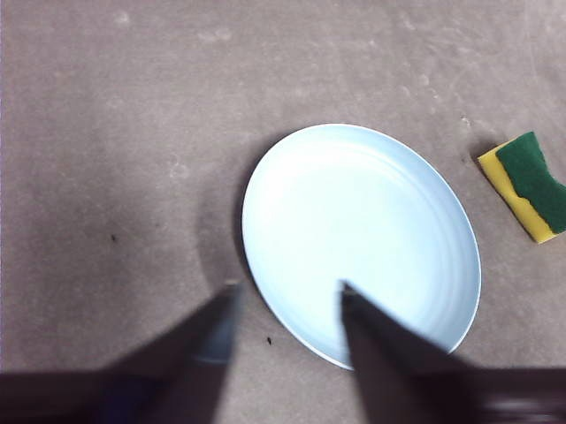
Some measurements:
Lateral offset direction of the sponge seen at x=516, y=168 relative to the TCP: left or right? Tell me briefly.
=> The sponge seen at x=516, y=168 lies to the gripper's right.
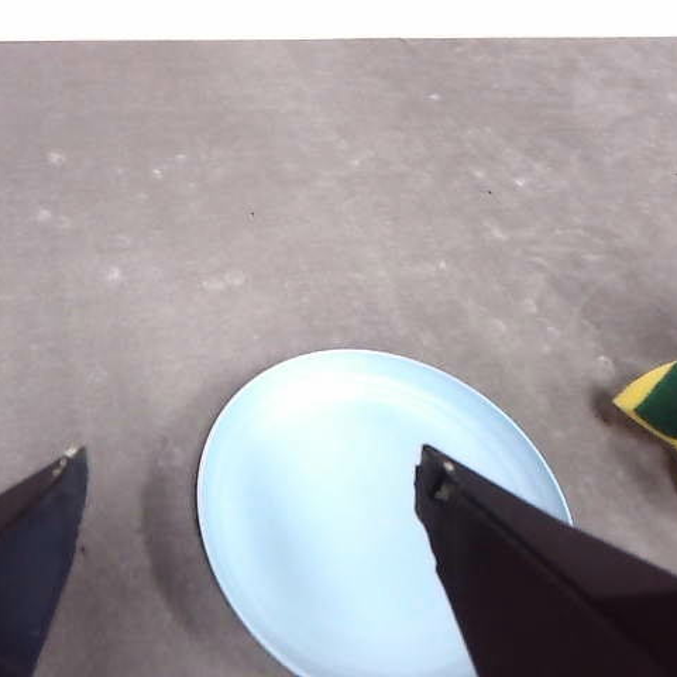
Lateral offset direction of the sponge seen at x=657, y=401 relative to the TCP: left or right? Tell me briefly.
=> The sponge seen at x=657, y=401 lies to the gripper's right.
